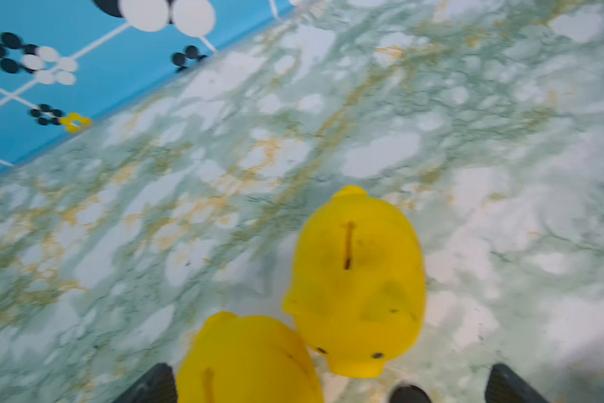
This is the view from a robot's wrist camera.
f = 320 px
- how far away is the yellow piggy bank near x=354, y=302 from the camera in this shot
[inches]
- approx. 7.5 in
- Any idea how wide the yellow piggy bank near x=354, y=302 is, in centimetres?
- approx. 9.9 cm
